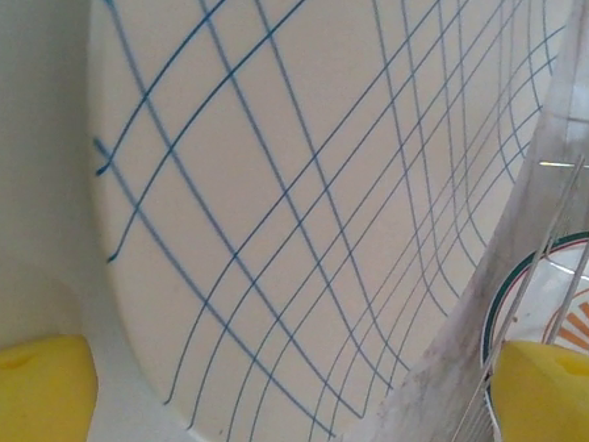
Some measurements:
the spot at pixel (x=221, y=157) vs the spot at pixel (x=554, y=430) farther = the spot at pixel (x=221, y=157)
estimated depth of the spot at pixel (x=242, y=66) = 10.0 cm
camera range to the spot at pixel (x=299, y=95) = 11.8 cm
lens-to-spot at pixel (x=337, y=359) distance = 17.6 cm
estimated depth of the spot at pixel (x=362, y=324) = 18.7 cm
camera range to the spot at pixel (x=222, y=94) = 9.8 cm
